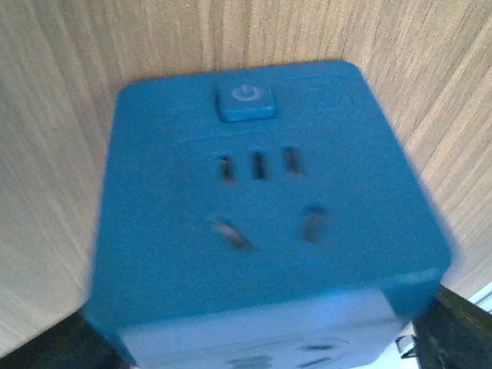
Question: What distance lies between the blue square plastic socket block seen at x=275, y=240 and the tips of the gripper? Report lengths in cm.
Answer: My estimate: 3.7 centimeters.

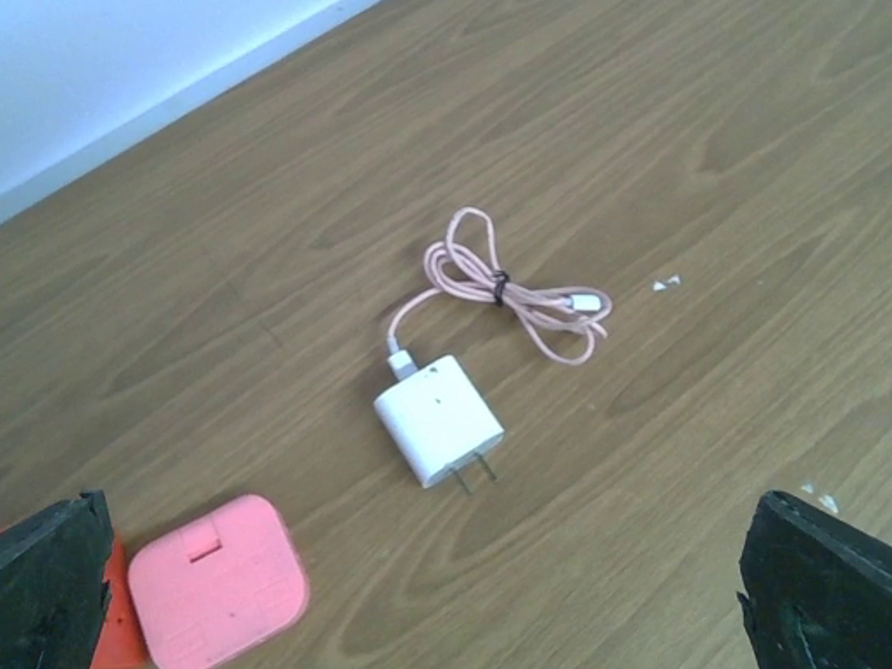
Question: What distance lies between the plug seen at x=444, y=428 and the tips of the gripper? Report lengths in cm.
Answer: My estimate: 19.6 centimeters.

